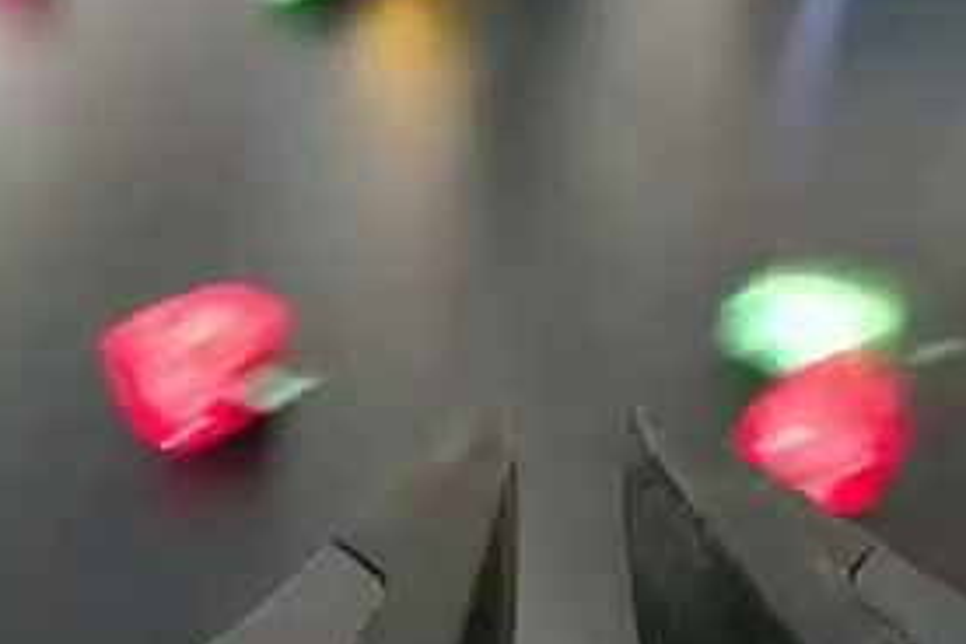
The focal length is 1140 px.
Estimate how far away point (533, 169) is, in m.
0.344
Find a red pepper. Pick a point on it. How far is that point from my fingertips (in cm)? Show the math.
Where the fingertips would meet: at (581, 460), depth ≈ 11.0 cm
Red pepper: at (824, 432), depth ≈ 23.4 cm
Forward = object depth - fingertip depth = 23.4 - 11.0 = 12.4 cm
Right of the fingertips ≈ 6.2 cm
Down from the fingertips ≈ 1.6 cm
Straight-line distance = sqrt(forward^2 + right^2 + down^2) = sqrt(12.4^2 + 6.2^2 + 1.6^2) = 14.0 cm
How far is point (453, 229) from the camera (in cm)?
31.8
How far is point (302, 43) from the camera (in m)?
0.400
